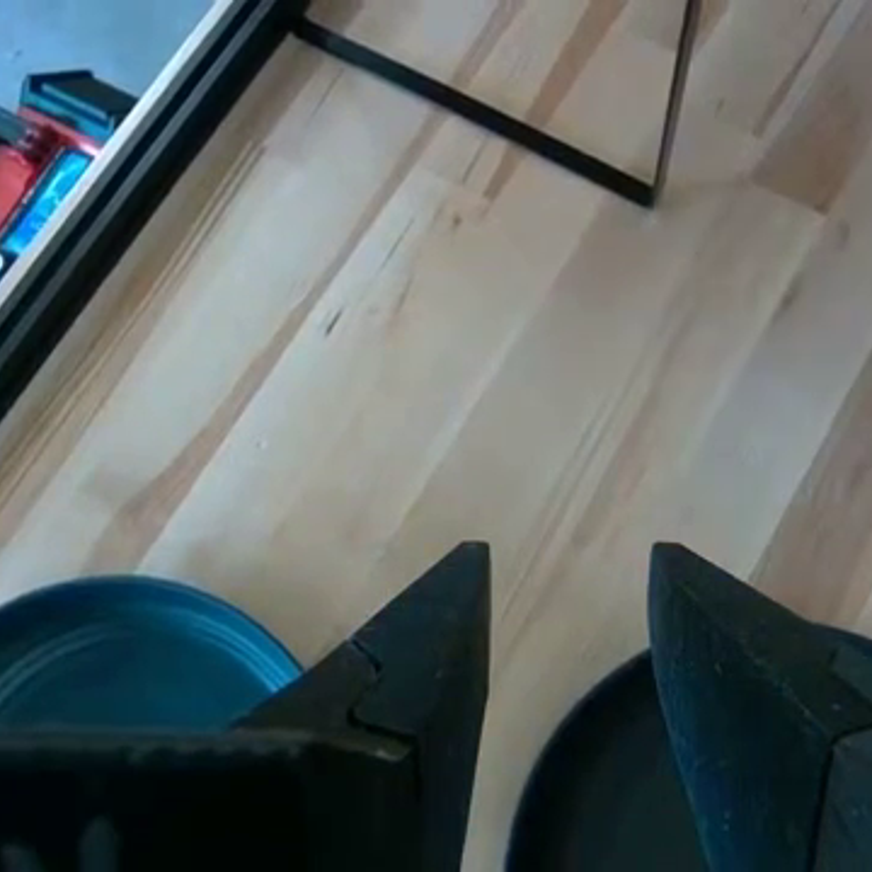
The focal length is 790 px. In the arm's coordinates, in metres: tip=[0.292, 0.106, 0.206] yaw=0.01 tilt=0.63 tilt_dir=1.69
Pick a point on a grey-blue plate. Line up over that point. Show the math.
Grey-blue plate: at (122, 652)
Going straight down, the gripper lands at: (576, 638)
Gap right in the image ≈ -0.183 m
Gap up in the image ≈ -0.006 m
Image right, in the arm's axes = (cos(yaw), sin(yaw)) = (cos(0.01), sin(0.01)) = (1.000, 0.010)
Image up, in the arm's axes = (-sin(yaw), cos(yaw)) = (-0.010, 1.000)
Move = gap right × image right + gap up × image up = -0.183 × (1.000, 0.010) + (-0.006) × (-0.010, 1.000) = (-0.183, -0.008) m
New position = tip + move = (0.292, 0.106) + (-0.183, -0.008) = (0.109, 0.098) m
Length of the move = √((-0.183)² + (-0.008)²) = 0.183 m
Lined up to begin with (within 0.02 m)? 0.183 ≥ 0.02, so no
